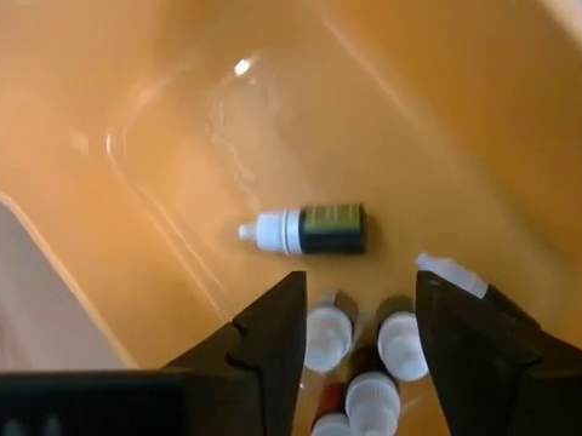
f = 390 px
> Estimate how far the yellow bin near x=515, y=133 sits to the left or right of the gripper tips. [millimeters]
right 44 mm
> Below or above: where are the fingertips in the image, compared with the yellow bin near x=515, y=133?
below
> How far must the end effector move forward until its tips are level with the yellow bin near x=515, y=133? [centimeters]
approximately 2.0 cm
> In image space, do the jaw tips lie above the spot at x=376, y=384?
yes
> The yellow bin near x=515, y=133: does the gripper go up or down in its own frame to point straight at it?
up
